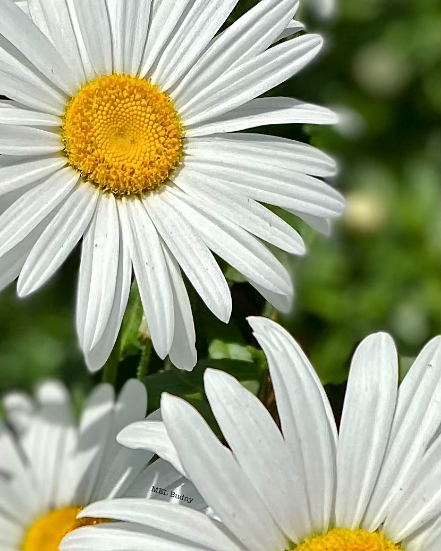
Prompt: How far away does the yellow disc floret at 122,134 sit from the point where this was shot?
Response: About 22 cm

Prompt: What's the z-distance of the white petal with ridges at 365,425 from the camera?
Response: About 19 cm

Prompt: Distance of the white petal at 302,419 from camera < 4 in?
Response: No

